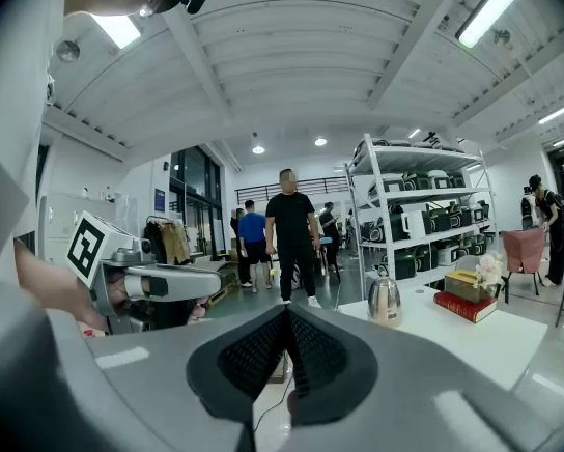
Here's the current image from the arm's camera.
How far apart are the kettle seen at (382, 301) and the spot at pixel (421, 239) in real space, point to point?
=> 3.2 feet.
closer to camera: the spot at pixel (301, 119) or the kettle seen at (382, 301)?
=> The kettle seen at (382, 301).
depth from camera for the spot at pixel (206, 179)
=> 18.8 feet.
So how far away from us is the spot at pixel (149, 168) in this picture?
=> 8.3 feet.
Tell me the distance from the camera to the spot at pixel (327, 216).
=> 11.2 feet.
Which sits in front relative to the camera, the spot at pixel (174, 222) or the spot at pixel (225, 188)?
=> The spot at pixel (174, 222).
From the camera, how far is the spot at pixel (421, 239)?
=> 3.5 feet.
